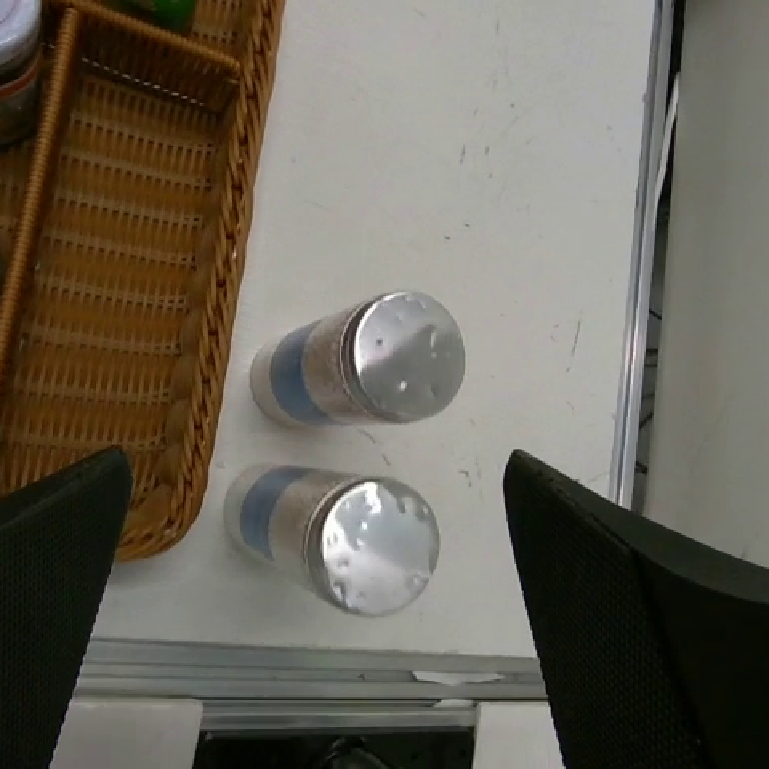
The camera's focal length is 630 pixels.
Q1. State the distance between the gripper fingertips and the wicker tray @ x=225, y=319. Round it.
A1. 0.20 m

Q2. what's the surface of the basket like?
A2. it has a woven wicker texture with a braided-looking rim.

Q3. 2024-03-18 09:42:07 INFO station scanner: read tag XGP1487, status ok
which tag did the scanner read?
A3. XGP1487

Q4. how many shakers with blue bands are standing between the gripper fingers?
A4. two

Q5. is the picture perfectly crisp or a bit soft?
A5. it's a bit soft and grainy, though the main things are still easy to make out.

